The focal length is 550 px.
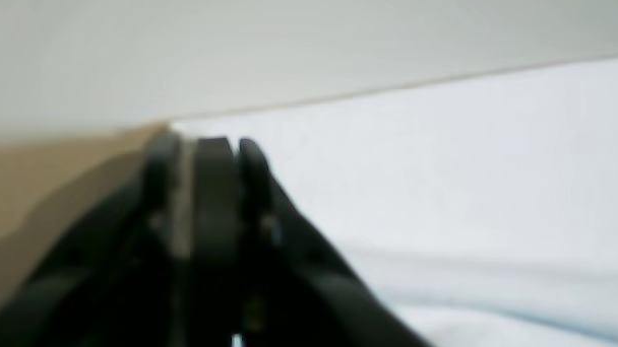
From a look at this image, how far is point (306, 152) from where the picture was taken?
0.14 metres

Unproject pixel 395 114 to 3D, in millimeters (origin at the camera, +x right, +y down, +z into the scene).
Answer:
(22, -15, 153)

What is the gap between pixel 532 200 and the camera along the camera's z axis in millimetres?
170

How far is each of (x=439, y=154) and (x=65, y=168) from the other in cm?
9.7

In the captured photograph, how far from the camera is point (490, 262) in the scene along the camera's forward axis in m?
0.16

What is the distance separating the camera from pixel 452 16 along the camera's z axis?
15.9cm

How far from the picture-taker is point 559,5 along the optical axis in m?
0.18

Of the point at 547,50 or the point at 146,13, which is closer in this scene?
the point at 146,13

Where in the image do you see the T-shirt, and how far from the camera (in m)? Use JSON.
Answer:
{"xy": [555, 236], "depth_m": 0.172}

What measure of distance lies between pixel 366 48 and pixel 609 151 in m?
0.09

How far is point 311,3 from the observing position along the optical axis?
0.14m

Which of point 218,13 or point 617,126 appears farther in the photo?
point 617,126

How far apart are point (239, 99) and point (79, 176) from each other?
0.04 meters

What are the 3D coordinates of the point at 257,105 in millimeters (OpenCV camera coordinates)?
(-13, -16, 134)

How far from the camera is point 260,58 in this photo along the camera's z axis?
0.13 metres

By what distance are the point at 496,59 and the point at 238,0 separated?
76 millimetres

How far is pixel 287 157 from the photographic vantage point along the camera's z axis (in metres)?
0.14
